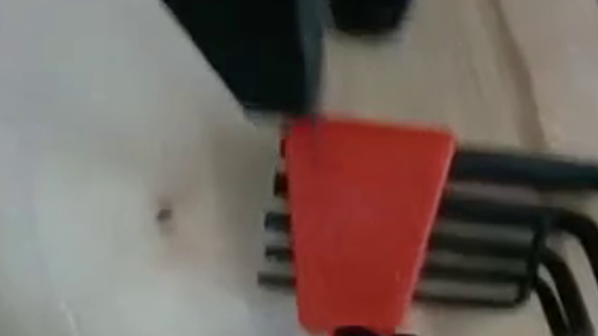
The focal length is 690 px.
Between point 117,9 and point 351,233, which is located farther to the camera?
point 117,9

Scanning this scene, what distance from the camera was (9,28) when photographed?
0.463ft

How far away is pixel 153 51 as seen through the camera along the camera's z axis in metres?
0.14

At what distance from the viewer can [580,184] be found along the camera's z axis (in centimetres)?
11.7

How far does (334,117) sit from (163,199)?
0.04 m

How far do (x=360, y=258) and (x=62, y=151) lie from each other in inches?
2.37

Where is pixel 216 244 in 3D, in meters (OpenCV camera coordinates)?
(-0.014, 0.014, 0.121)

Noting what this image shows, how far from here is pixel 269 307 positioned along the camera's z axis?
0.382ft

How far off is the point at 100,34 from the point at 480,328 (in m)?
0.09

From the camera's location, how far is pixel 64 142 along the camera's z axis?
13.1cm

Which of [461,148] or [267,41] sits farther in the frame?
[461,148]

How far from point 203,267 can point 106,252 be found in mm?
18

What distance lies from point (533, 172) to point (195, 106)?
0.206ft

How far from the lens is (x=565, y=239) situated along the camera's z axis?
11.5 cm

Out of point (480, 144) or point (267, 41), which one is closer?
point (267, 41)

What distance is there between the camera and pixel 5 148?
13.2cm

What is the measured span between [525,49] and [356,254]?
0.05m

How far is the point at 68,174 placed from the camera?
129 mm

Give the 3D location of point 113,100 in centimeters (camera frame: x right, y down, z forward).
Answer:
(-3.5, -1.2, 13.3)

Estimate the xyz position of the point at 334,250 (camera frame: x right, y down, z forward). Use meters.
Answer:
(0.006, 0.014, 0.113)

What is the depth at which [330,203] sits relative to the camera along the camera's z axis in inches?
4.51
